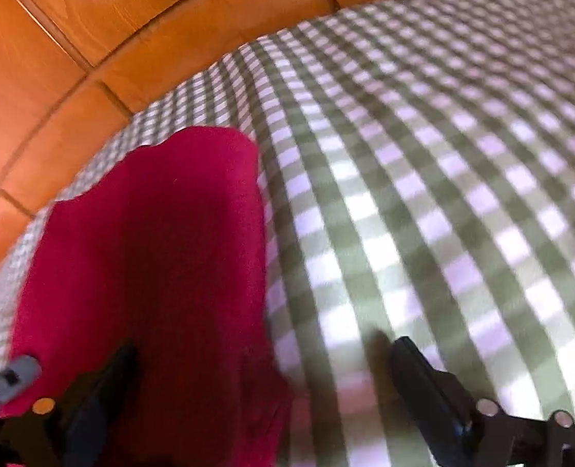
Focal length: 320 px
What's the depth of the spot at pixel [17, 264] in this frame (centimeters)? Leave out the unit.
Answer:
44.8
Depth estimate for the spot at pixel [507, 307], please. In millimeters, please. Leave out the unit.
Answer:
100
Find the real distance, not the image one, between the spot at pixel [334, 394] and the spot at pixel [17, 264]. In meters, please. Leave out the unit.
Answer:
0.644
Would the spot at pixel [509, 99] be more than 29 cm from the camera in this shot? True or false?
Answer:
False
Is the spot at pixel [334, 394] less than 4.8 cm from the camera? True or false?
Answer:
False
